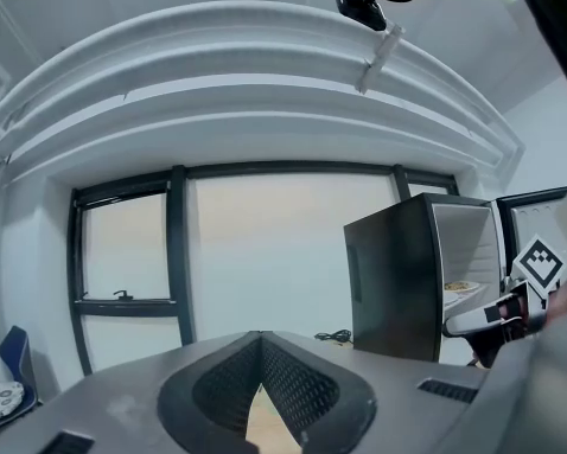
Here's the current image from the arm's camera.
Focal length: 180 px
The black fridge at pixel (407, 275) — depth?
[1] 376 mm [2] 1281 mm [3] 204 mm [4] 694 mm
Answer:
1
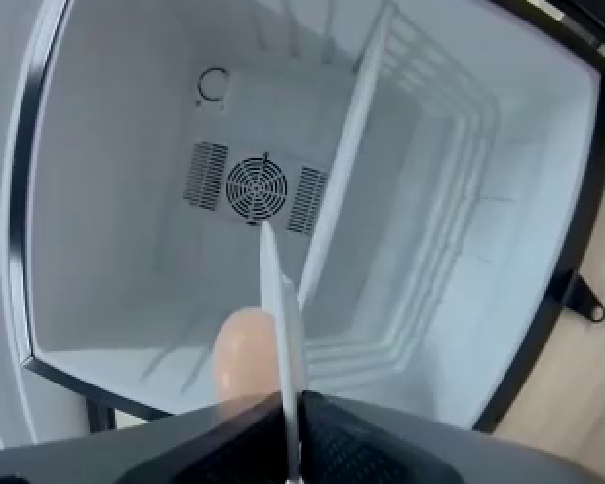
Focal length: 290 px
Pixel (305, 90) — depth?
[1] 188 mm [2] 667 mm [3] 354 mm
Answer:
3
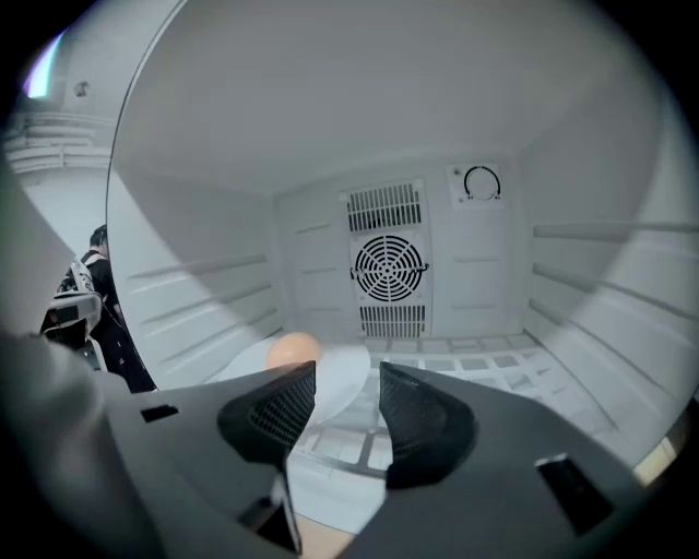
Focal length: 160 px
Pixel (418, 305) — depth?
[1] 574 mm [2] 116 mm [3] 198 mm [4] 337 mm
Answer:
3
